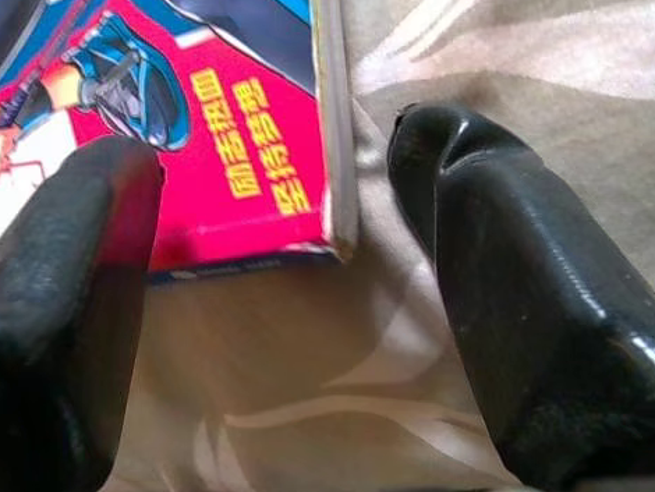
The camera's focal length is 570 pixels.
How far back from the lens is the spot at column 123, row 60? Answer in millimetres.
about 123 millimeters
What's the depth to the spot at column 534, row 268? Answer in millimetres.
about 62 millimeters
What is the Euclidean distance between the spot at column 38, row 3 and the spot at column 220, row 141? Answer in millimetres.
about 71 millimeters
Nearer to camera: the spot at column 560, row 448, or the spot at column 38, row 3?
the spot at column 560, row 448
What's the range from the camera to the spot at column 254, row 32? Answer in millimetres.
about 111 millimeters
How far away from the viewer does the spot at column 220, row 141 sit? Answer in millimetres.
about 110 millimeters
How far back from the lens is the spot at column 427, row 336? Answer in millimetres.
about 113 millimeters
